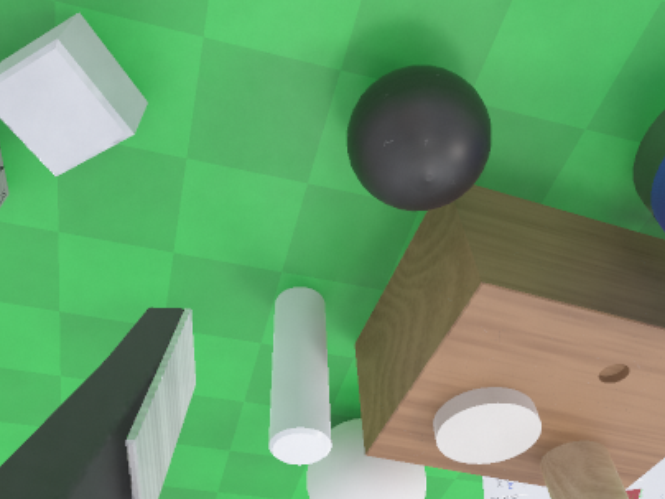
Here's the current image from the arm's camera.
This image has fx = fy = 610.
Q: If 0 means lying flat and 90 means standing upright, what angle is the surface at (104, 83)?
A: 89°.
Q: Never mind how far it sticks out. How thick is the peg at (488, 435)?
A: 4 centimeters.
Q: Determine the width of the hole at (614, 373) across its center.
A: 1 centimeter.
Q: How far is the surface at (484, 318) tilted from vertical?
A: 90°.
